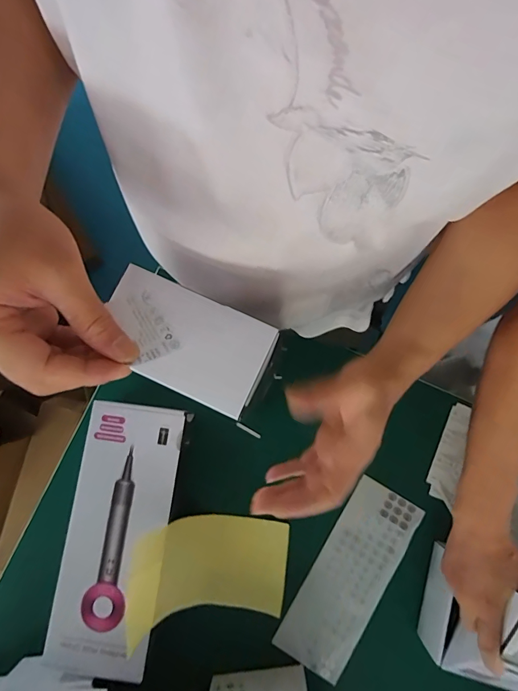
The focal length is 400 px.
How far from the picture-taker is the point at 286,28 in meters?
0.186

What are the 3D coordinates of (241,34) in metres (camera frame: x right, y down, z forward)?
(-0.009, -0.157, 0.202)

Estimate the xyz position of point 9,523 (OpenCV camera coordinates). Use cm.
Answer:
(-53.6, 38.2, 85.7)

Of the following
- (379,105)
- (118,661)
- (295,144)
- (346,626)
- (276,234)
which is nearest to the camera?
(379,105)

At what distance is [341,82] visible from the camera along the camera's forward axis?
20.2 cm

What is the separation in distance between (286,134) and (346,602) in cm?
64.6

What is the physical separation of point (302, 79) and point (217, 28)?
0.049 m

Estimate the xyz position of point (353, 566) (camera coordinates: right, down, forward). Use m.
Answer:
(0.146, 0.339, 0.613)

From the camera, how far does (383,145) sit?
0.227 m

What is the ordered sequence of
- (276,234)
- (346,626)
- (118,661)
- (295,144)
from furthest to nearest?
1. (346,626)
2. (118,661)
3. (276,234)
4. (295,144)

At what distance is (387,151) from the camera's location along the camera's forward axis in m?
0.230

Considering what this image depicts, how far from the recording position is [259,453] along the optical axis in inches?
25.42

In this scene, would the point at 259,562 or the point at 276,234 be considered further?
the point at 259,562

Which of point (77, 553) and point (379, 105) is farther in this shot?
point (77, 553)

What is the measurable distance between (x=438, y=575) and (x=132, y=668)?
446 mm

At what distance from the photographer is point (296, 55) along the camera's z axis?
0.195 meters

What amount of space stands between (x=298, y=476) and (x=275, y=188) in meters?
0.254

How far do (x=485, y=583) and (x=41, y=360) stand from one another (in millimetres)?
478

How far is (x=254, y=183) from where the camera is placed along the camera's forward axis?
0.882 ft

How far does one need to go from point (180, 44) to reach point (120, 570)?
0.590 metres

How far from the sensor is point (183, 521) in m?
0.572

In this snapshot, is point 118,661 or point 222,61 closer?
point 222,61

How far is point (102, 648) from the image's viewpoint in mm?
528
